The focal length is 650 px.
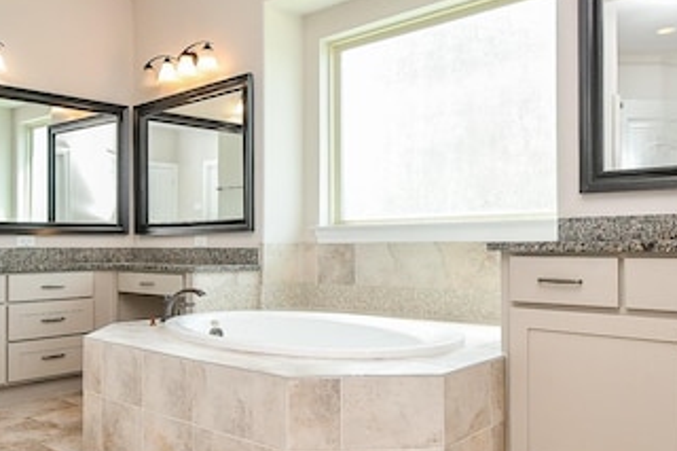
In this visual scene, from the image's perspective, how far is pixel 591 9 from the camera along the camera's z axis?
2443mm

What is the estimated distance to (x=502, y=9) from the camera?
323 centimetres

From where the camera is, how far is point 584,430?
2.02 meters

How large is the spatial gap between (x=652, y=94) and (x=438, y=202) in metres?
1.31

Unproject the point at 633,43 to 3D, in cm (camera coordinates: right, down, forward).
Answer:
(106, -65, 239)

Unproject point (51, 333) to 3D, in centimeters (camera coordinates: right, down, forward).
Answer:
(-174, 66, 390)

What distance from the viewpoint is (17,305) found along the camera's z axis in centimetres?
375

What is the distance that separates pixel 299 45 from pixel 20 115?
1765 mm

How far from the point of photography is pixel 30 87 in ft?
13.5

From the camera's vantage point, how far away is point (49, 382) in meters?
3.95

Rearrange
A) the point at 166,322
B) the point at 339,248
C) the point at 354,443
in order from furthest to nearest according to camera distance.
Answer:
the point at 339,248
the point at 166,322
the point at 354,443

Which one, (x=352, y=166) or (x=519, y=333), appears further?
(x=352, y=166)

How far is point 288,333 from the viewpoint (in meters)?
3.19

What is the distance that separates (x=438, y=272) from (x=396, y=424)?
1.44 metres

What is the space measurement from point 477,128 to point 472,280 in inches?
30.6

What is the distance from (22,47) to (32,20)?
0.65ft

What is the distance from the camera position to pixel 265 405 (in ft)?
6.42

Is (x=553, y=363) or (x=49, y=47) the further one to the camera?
(x=49, y=47)

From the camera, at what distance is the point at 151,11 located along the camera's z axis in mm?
4524

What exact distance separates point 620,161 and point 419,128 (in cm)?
136

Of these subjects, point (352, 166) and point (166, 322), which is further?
point (352, 166)

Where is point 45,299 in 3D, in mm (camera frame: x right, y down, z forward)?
(-1762, 450, 3875)

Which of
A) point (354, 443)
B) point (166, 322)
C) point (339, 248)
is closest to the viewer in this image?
point (354, 443)
